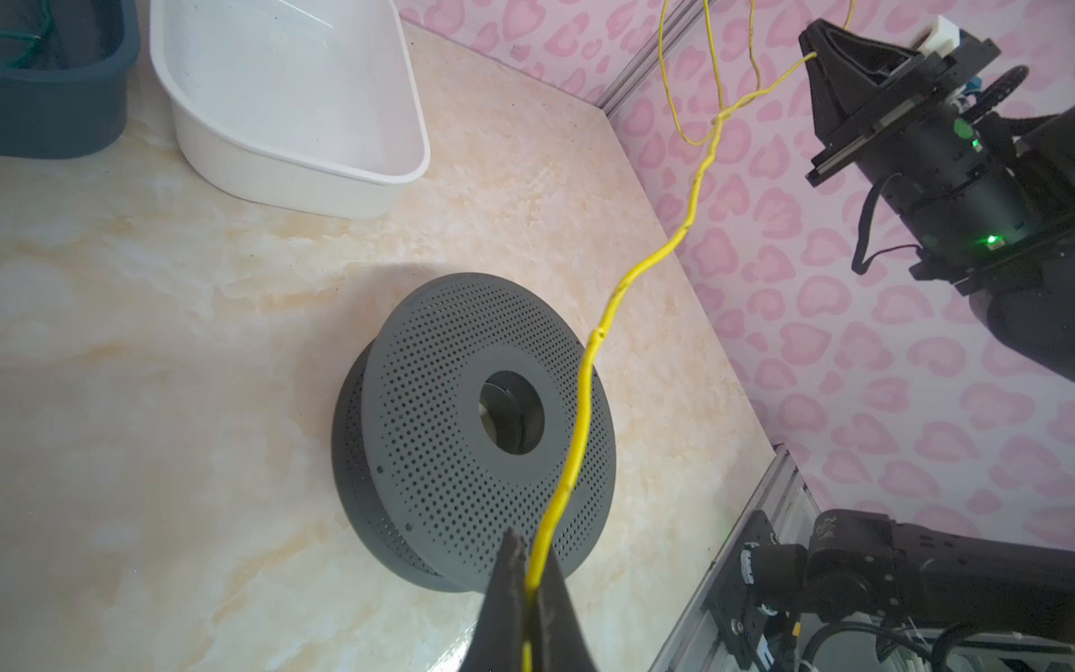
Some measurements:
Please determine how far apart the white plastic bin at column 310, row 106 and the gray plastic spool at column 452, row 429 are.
30.2 cm
